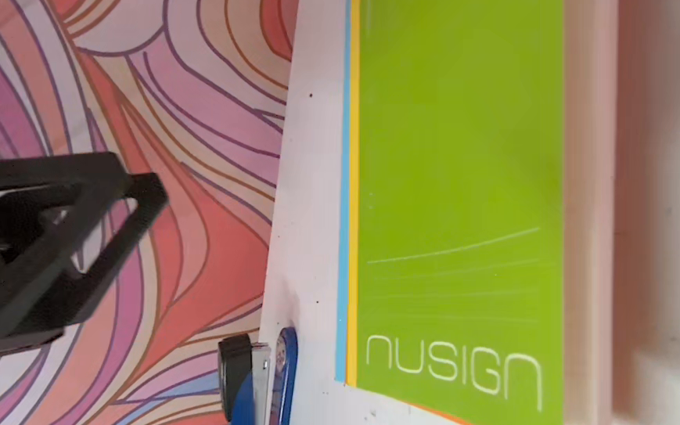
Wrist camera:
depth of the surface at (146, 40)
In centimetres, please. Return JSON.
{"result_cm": 53.9}
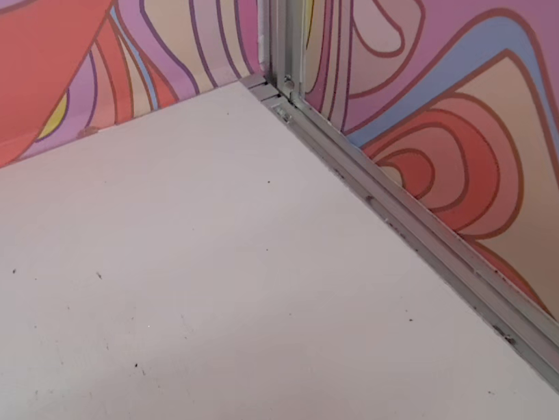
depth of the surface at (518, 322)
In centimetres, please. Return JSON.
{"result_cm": 31.9}
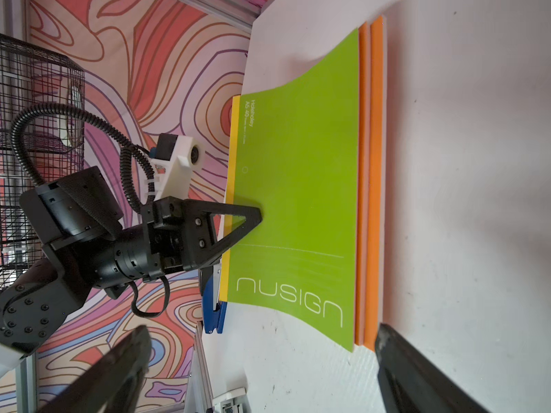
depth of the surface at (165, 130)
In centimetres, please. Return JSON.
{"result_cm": 50.1}
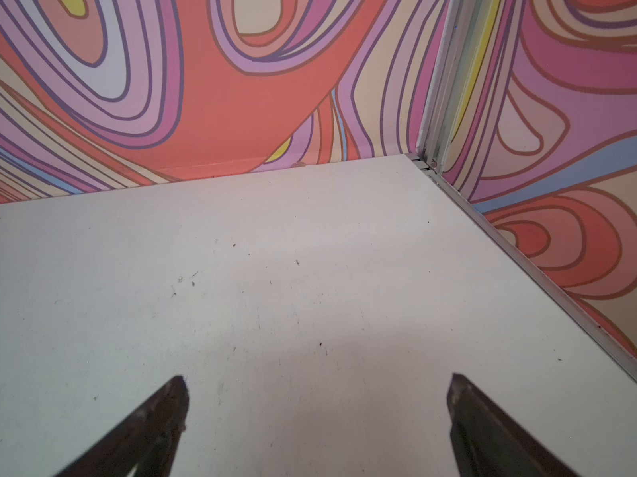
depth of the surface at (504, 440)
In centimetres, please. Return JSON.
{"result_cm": 6.6}
